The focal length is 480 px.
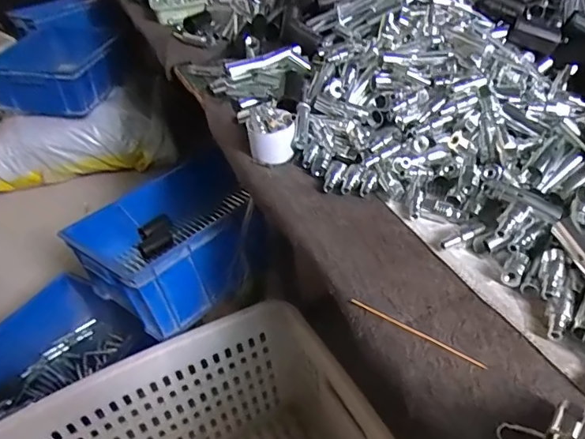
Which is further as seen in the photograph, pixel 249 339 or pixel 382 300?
pixel 249 339

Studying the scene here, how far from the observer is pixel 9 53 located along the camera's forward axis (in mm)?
1617

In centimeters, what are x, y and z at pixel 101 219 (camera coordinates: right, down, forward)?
(-37.5, 0.1, 98.0)

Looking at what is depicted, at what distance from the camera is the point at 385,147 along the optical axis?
600 mm

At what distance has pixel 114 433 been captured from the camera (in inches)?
31.76

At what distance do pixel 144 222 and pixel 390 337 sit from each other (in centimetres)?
75.9

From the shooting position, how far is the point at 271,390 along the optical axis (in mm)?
942

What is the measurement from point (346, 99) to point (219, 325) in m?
0.405

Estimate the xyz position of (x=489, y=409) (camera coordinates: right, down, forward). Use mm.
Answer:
(151, 146, 359)

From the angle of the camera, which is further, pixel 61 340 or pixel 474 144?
pixel 61 340

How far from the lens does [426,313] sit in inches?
17.19

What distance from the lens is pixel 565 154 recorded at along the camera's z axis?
1.727ft

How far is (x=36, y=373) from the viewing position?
3.682 ft

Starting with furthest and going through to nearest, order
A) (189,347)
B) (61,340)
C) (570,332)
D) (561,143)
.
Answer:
(61,340)
(189,347)
(561,143)
(570,332)

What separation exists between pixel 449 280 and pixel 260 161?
0.987 ft

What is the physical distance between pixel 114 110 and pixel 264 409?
43.82 inches

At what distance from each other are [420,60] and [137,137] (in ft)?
4.137

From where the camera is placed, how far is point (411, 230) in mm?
526

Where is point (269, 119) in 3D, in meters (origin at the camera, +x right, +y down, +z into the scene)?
(-0.029, -0.129, 0.628)

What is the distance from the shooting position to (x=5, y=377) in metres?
1.123

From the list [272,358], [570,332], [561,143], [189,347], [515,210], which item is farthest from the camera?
[272,358]

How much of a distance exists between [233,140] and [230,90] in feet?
0.379
